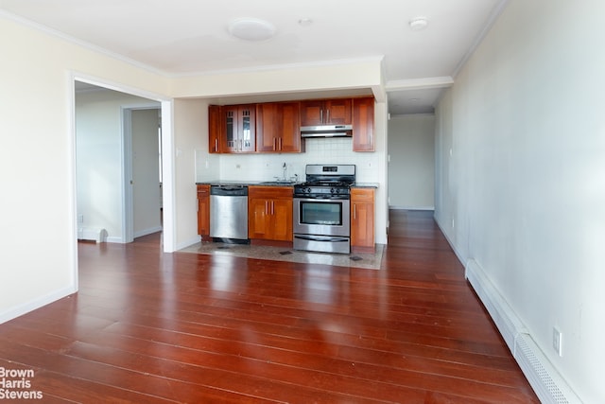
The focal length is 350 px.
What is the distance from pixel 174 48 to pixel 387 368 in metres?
3.53

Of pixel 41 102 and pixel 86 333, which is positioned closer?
pixel 86 333

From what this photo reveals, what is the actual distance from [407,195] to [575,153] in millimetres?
7857

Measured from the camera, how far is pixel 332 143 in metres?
5.51

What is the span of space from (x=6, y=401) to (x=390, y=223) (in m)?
6.38

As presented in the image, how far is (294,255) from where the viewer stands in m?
4.67

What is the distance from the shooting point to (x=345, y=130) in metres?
5.07

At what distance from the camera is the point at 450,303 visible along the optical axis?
304 cm

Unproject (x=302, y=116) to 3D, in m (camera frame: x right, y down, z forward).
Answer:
(-0.01, -1.26, 5.20)

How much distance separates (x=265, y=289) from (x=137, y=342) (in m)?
1.26

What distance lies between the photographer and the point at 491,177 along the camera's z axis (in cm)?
301

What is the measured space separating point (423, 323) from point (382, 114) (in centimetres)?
345

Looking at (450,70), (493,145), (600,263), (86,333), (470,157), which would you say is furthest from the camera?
(450,70)

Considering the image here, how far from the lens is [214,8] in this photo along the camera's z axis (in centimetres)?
272

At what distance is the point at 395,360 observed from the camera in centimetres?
214

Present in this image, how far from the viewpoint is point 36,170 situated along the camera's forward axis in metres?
2.96

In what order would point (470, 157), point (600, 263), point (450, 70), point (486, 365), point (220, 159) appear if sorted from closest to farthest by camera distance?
point (600, 263)
point (486, 365)
point (470, 157)
point (450, 70)
point (220, 159)

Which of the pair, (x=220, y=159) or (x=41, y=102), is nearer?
(x=41, y=102)

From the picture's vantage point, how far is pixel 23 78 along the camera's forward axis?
112 inches

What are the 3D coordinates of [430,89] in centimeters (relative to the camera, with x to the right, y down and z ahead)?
(200, -175, 546)

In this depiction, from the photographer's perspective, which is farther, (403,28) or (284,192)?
(284,192)

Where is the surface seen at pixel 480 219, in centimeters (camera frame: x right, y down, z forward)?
(173, 17, 340)

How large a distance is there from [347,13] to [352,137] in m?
2.51
